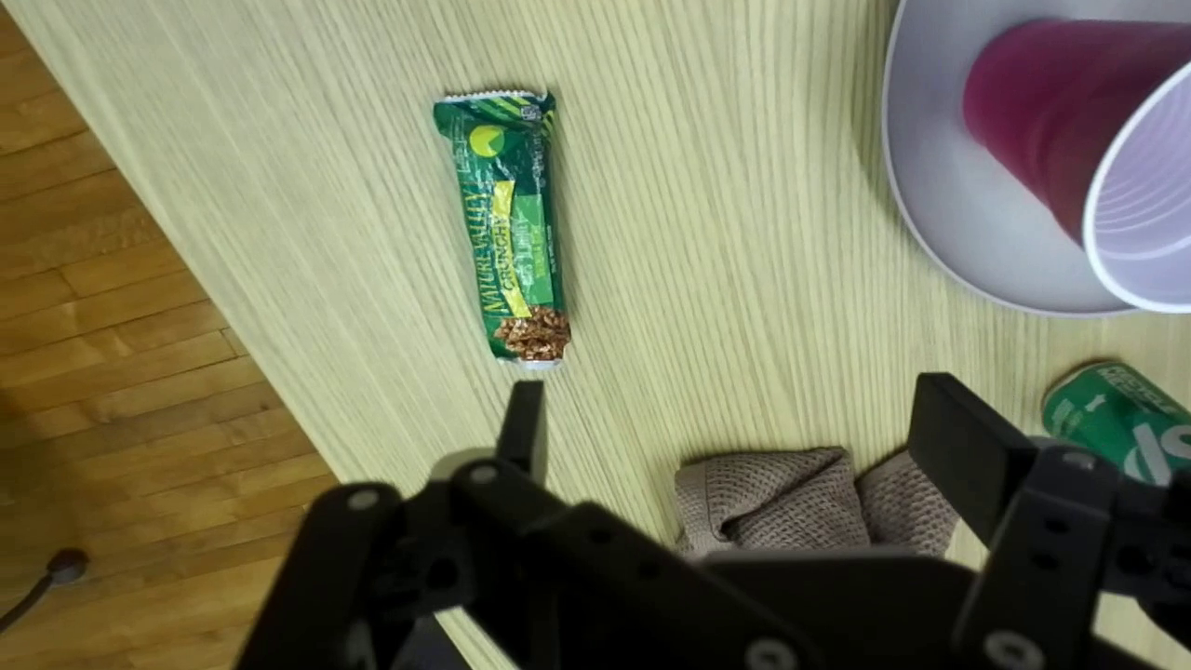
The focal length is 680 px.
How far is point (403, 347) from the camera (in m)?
0.356
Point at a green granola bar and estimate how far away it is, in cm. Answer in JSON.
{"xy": [494, 124], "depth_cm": 28.3}
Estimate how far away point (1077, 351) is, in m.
0.383
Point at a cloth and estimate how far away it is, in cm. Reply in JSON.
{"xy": [763, 501], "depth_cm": 39.2}
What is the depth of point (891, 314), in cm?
36.3
